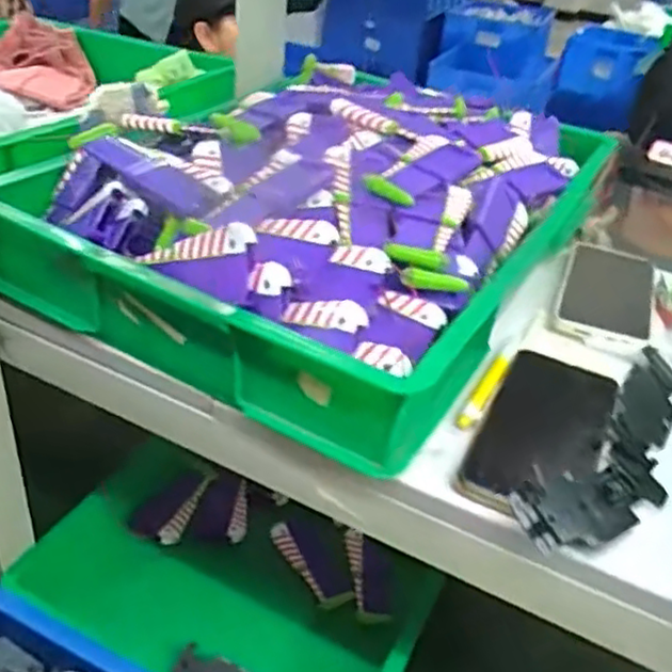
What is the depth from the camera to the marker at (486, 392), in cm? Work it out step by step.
Edge pixels: (505, 355), (461, 430)
Actual span across the line of sight: about 6.1 cm
Apparent span = sqrt((505 - 461)^2 + (430 - 355)^2) = 87 px
Focal length: about 730 px
Distance from the camera = focal length * actual span / apparent span = 730 * 6.1 / 87 = 51.2 cm
